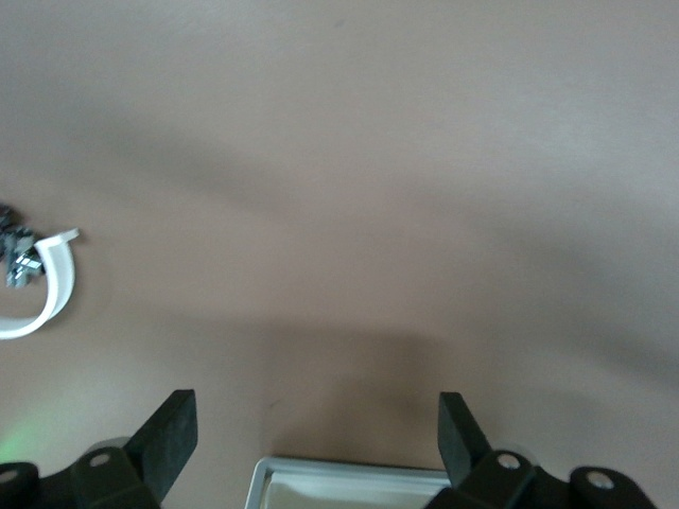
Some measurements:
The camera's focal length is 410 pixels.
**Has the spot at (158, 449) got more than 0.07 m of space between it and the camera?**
yes

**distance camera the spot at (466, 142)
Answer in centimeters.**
34.7 cm

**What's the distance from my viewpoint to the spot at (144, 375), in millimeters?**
455 mm

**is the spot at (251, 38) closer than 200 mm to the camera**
no

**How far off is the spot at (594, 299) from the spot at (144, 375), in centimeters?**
47.8 cm

